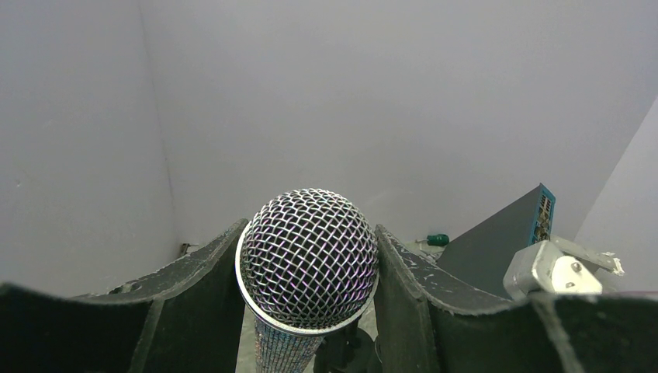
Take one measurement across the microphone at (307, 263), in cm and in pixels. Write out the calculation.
Actual size ≈ 5.0 cm
Opposite edges: (291, 191), (323, 336)
Size in pixels = √((323 - 291)² + (336 - 191)²) = 148 px
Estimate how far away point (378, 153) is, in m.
0.838
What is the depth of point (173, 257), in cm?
84.3
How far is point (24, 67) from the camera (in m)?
0.344
